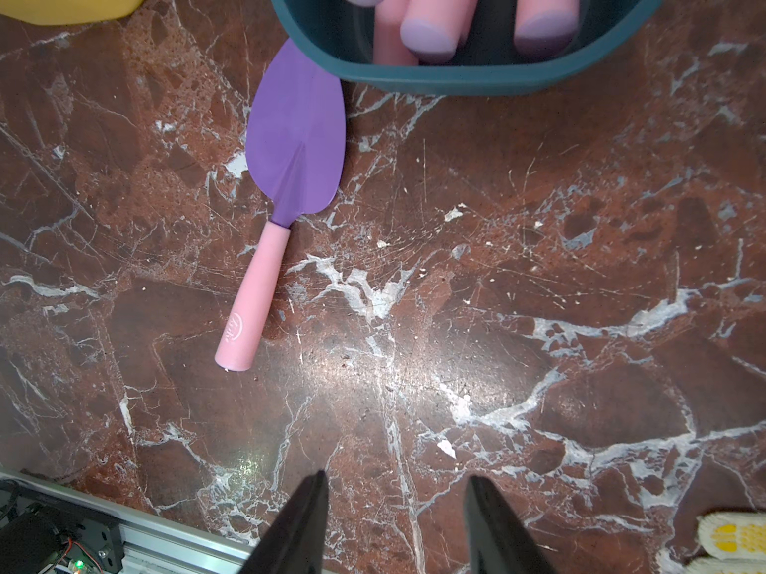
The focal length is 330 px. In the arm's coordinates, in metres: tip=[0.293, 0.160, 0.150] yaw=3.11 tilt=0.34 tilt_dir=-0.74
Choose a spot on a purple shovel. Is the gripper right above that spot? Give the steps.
Purple shovel: at (297, 114)
Spot straight below the gripper: (451, 325)
Gap right in the image ≈ -0.101 m
Gap up in the image ≈ 0.126 m
Image right, in the arm's axes = (cos(yaw), sin(yaw)) = (cos(3.11), sin(3.11)) = (-1.000, 0.032)
Image up, in the arm's axes = (-sin(yaw), cos(yaw)) = (-0.032, -1.000)
Move = gap right · image right + gap up · image up = -0.101 · (-1.000, 0.032) + 0.126 · (-0.032, -1.000) = (0.097, -0.129) m
Target = tip + move = (0.293, 0.160) + (0.097, -0.129) = (0.390, 0.031) m
Distance to move = √(0.097² + (-0.129)²) = 0.161 m
Lined up (within 0.02 m)? 0.161 ≥ 0.02, so no
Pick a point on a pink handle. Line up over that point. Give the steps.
Pink handle: at (254, 296)
Spot straight below the gripper: (451, 325)
Gap right in the image ≈ -0.133 m
Gap up in the image ≈ 0.017 m
Image right, in the arm's axes = (cos(yaw), sin(yaw)) = (cos(3.11), sin(3.11)) = (-1.000, 0.032)
Image up, in the arm's axes = (-sin(yaw), cos(yaw)) = (-0.032, -1.000)
Move = gap right · image right + gap up · image up = -0.133 · (-1.000, 0.032) + 0.017 · (-0.032, -1.000) = (0.132, -0.021) m
Target = tip + move = (0.293, 0.160) + (0.132, -0.021) = (0.425, 0.139) m
Distance to move = √(0.132² + (-0.021)²) = 0.134 m
Lined up to begin with (within 0.02 m)? 0.134 ≥ 0.02, so no
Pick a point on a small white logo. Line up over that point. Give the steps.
Small white logo: at (234, 325)
Spot straight below the gripper: (451, 325)
Gap right in the image ≈ -0.145 m
Gap up in the image ≈ -0.002 m
Image right, in the arm's axes = (cos(yaw), sin(yaw)) = (cos(3.11), sin(3.11)) = (-1.000, 0.032)
Image up, in the arm's axes = (-sin(yaw), cos(yaw)) = (-0.032, -1.000)
Move = gap right · image right + gap up · image up = -0.145 · (-1.000, 0.032) + (-0.002) · (-0.032, -1.000) = (0.145, -0.003) m
Target = tip + move = (0.293, 0.160) + (0.145, -0.003) = (0.438, 0.157) m
Distance to move = √(0.145² + (-0.003)²) = 0.145 m
Lined up to begin with (within 0.02 m)? 0.145 ≥ 0.02, so no
